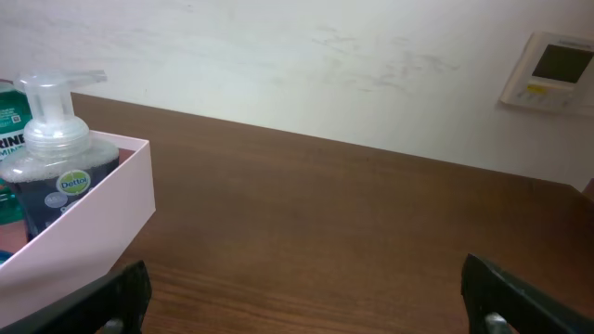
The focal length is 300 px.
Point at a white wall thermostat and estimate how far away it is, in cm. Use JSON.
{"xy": [551, 79], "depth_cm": 54.2}
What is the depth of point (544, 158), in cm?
62.8
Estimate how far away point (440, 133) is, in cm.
62.1
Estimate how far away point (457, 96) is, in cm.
58.3
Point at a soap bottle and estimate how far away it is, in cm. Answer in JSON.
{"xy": [52, 171], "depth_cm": 23.6}
